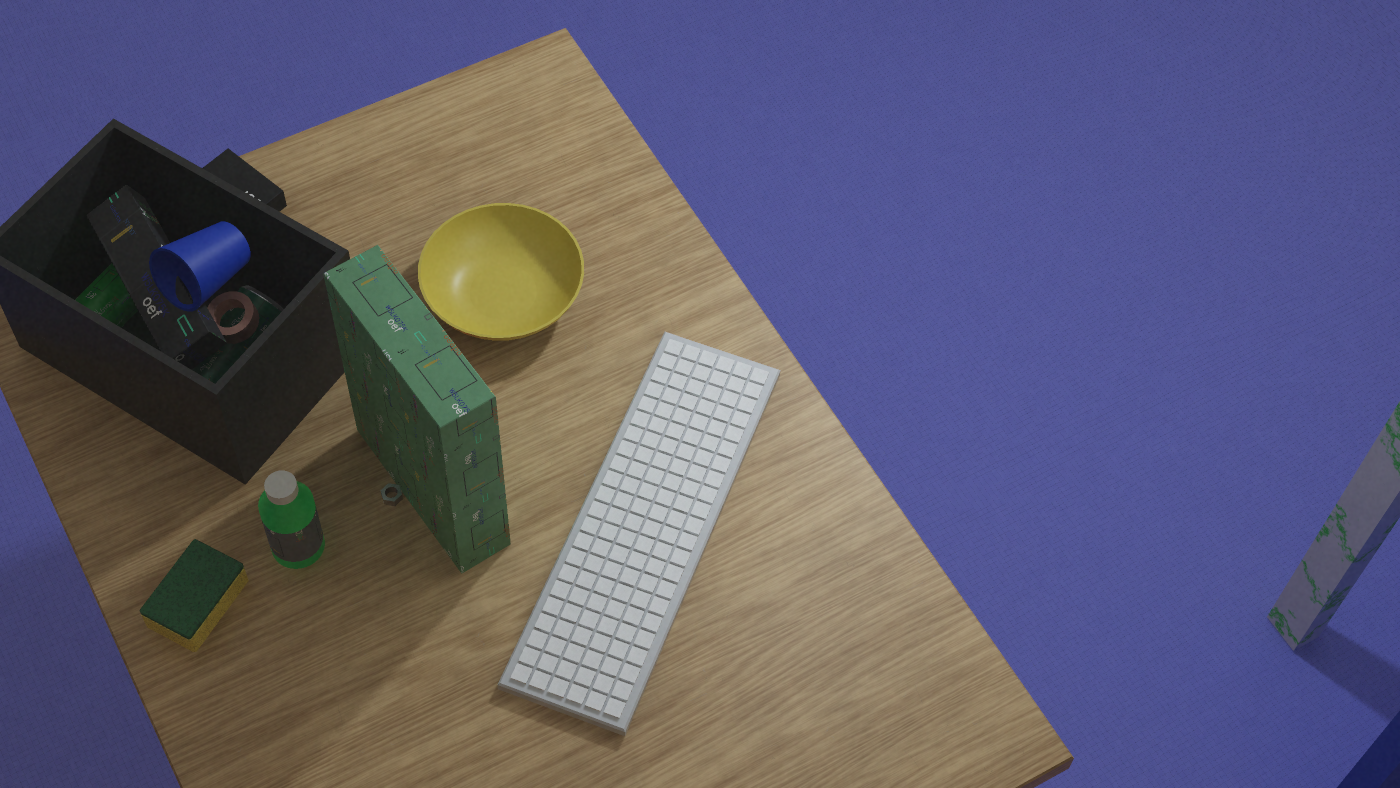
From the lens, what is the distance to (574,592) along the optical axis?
1.948 meters

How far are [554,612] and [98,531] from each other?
1.518 ft

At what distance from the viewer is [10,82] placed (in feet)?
11.369

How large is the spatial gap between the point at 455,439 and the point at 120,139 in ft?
1.832

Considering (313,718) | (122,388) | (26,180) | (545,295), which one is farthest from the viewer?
(26,180)

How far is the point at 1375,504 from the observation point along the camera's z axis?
2617 millimetres

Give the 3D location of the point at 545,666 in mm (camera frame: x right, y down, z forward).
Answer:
(-146, 258, 1906)

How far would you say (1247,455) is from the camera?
10.314 feet

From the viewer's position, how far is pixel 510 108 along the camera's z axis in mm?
2291

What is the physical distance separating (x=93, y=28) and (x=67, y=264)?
5.221ft

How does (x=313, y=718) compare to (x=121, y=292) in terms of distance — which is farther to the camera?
(x=121, y=292)

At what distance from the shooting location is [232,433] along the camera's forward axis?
1.941 meters

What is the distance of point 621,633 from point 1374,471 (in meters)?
1.160

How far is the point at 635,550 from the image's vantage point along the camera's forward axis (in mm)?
1978

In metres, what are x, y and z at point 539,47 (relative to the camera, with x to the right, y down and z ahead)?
(-0.187, -0.403, 2.341)

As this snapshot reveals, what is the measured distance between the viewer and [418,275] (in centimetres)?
210.6

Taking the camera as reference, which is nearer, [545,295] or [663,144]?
[545,295]
